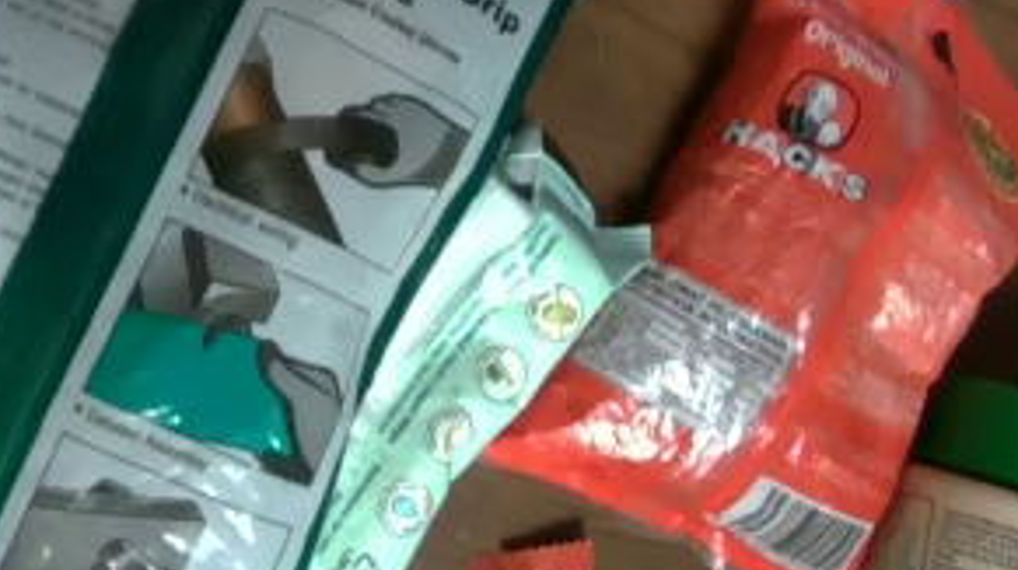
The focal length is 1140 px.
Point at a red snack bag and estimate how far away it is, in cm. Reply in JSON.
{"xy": [869, 183], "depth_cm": 26.2}
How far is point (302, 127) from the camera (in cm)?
23.1
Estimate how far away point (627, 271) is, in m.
0.264
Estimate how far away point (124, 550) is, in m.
0.228
